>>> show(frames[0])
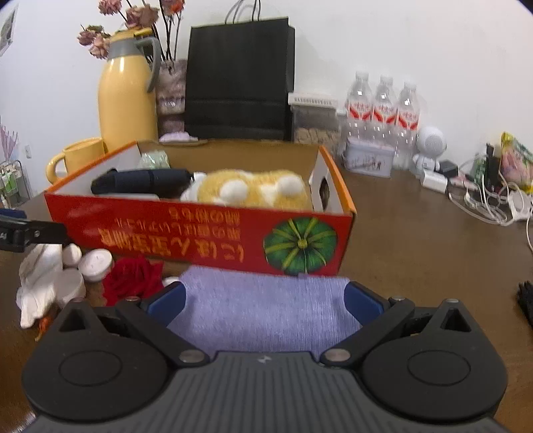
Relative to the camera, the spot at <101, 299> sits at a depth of seventeen centimetres.
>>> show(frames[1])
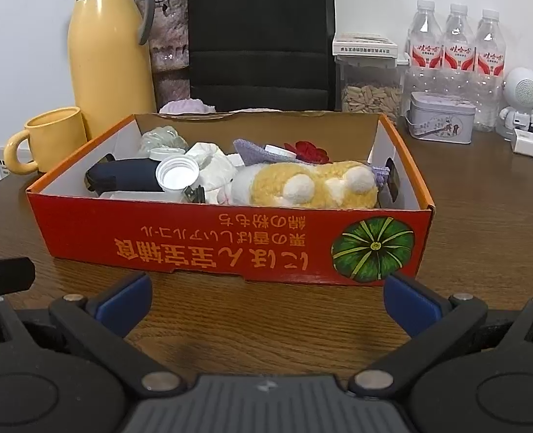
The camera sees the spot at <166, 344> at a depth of twenty-three centimetres.
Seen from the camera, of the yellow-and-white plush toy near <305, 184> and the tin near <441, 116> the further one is the tin.
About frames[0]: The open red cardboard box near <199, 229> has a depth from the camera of nineteen centimetres.
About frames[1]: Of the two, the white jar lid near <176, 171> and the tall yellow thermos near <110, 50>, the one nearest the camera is the white jar lid.
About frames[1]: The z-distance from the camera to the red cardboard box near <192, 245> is twenty-six centimetres.
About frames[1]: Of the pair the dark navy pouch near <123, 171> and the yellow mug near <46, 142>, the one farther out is the yellow mug.
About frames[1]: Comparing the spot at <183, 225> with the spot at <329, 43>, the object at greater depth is the spot at <329, 43>.
